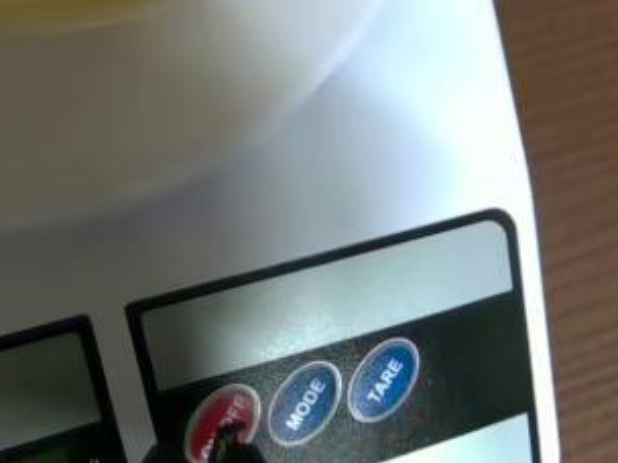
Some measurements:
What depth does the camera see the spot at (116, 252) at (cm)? 9.5
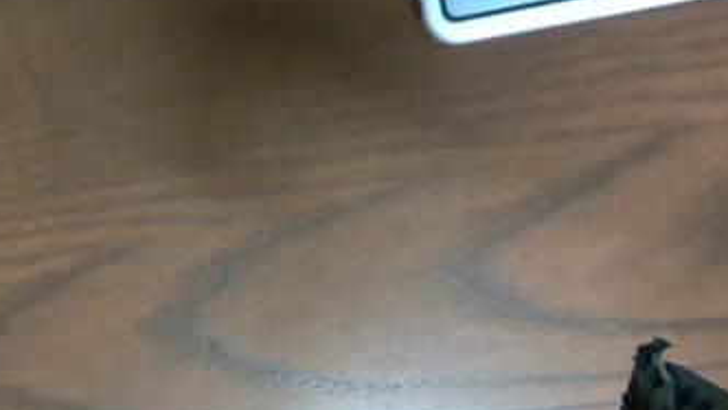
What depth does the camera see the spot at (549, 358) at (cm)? 27.6
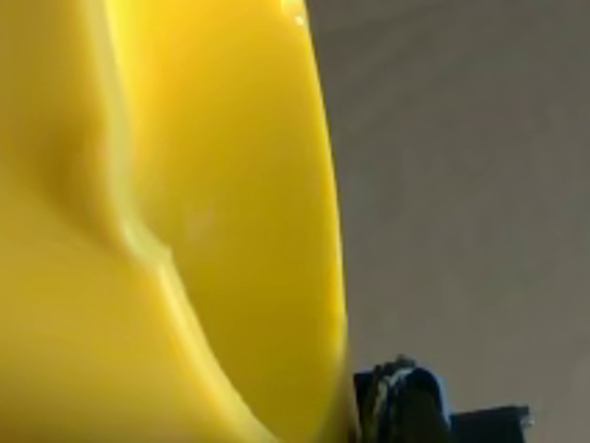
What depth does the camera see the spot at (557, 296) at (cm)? 71.3
